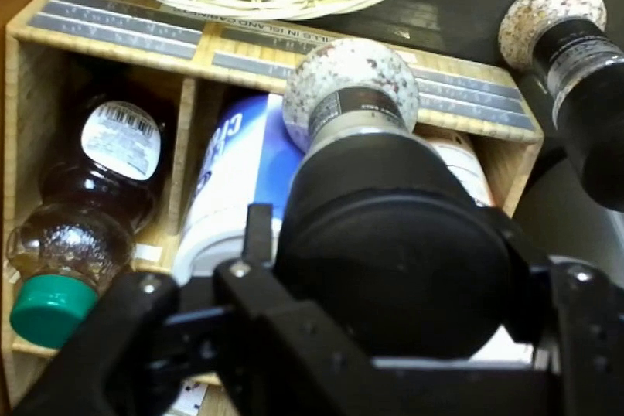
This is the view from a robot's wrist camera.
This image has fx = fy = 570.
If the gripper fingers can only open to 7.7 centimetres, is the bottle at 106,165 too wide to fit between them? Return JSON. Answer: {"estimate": false}
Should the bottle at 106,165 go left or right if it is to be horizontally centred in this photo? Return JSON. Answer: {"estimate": "right"}
